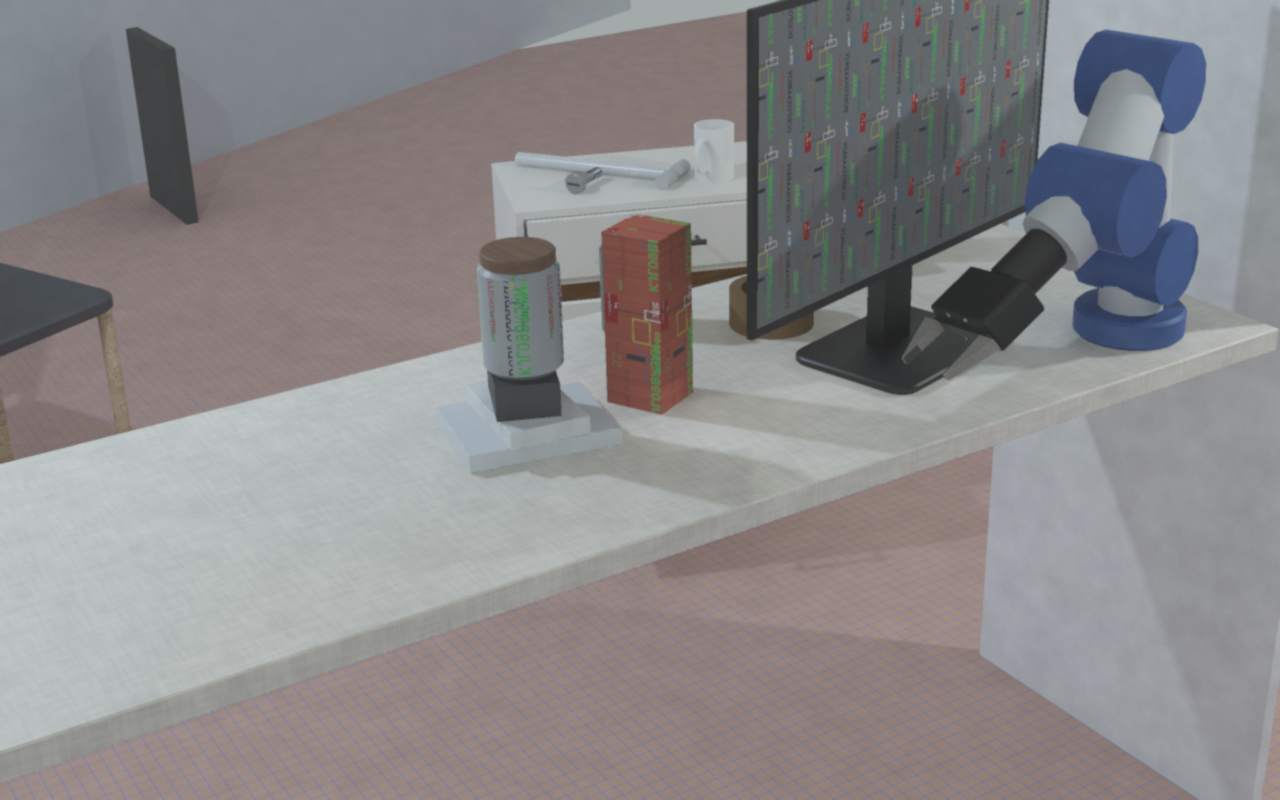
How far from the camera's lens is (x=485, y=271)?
1.805 meters

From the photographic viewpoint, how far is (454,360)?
6.879 ft

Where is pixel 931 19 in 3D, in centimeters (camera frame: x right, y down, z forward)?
(32.3, -42.2, 194.3)

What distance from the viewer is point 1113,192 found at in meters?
1.783

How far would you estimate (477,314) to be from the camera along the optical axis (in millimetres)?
4348

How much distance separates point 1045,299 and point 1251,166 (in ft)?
0.985

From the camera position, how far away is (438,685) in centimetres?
286.2

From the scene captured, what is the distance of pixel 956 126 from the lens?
204.0cm

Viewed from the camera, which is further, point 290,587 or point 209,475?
point 209,475

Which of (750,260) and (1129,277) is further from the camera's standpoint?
(1129,277)

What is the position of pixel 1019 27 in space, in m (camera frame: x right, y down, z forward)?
(0.452, -0.444, 2.085)

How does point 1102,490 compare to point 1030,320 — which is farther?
point 1102,490

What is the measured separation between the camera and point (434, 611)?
1.582m

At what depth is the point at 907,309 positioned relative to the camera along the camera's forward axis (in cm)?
208.8

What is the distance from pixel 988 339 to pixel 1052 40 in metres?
0.821

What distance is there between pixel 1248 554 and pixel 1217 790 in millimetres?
387

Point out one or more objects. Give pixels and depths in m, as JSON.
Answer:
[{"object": "jar", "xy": [520, 308], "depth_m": 1.800}]

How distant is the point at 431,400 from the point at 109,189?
3657 mm
